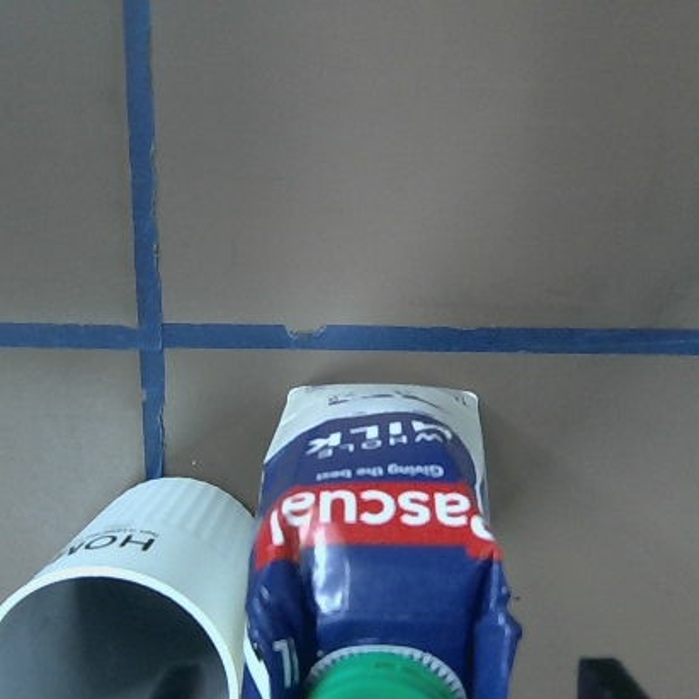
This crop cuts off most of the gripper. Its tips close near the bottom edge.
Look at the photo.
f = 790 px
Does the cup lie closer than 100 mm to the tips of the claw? no
